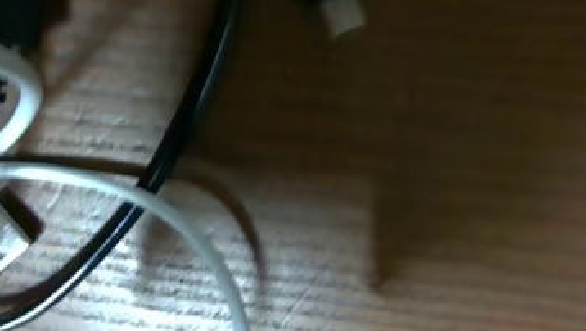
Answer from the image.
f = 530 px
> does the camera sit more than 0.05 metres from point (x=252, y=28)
Yes.
